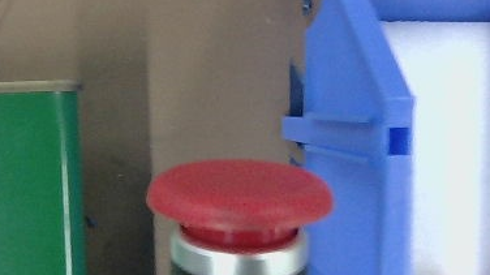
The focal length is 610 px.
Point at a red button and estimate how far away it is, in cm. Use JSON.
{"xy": [237, 206], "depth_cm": 12.5}
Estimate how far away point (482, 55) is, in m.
0.34
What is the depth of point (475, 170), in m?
0.34
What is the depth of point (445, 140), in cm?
34.2
